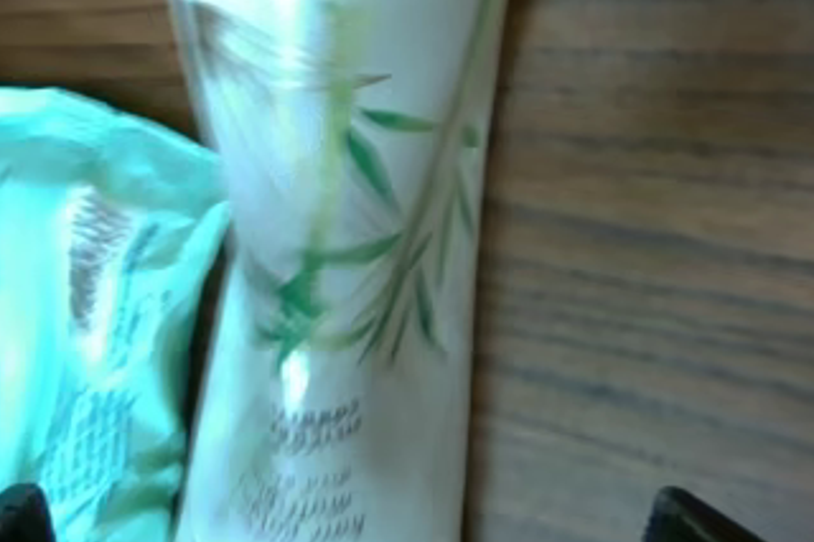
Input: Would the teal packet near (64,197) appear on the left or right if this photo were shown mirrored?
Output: right
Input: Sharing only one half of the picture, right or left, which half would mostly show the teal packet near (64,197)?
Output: left
